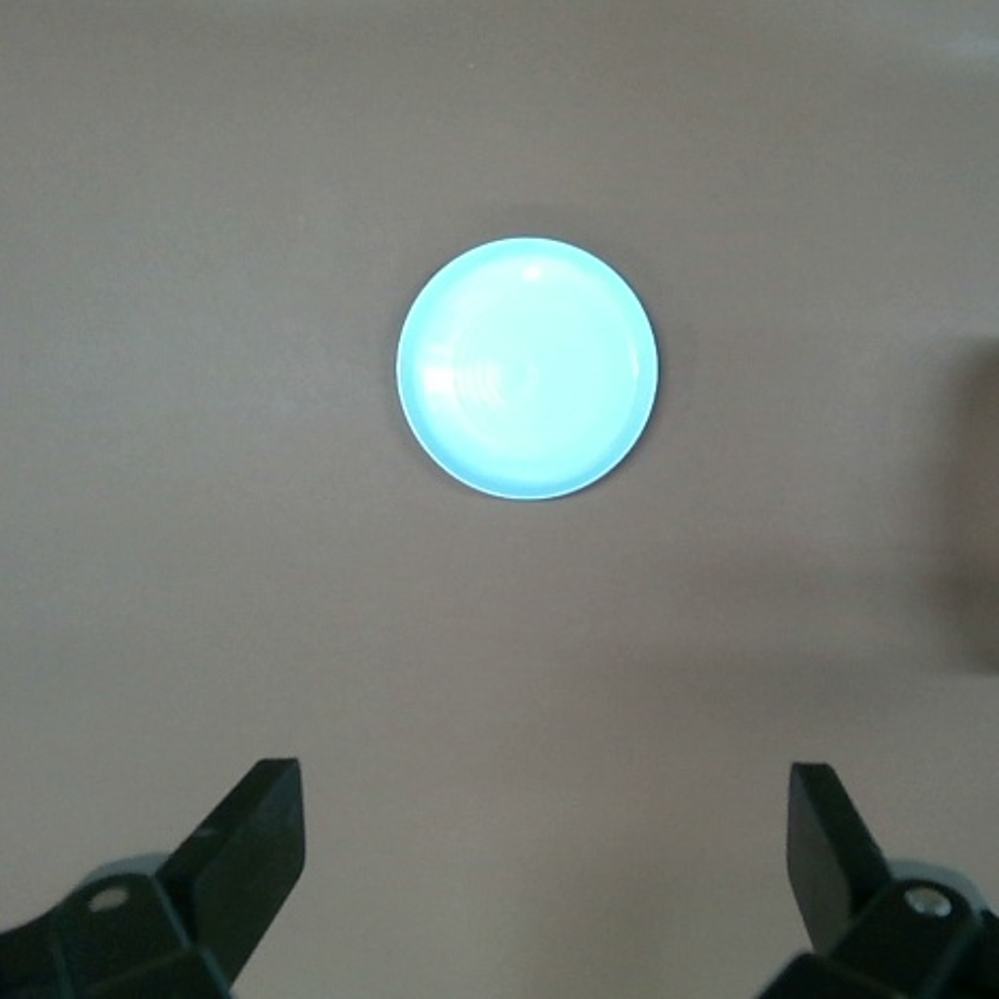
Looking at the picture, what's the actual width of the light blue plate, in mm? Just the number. 187
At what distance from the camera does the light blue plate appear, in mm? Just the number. 598
